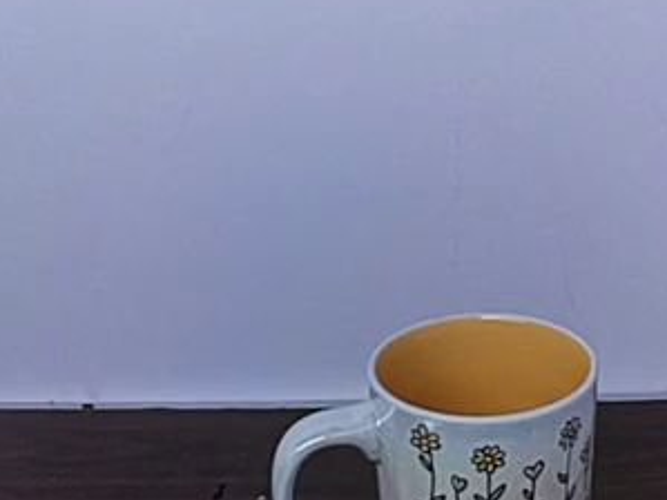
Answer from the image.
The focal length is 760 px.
The z-distance from the camera to the spot at [471, 449] is twenty-four centimetres.
Of the spot at [665, 434] and the spot at [576, 398], the more remote from the camera is the spot at [665, 434].
The spot at [295, 210] appears at a camera distance of forty-nine centimetres.
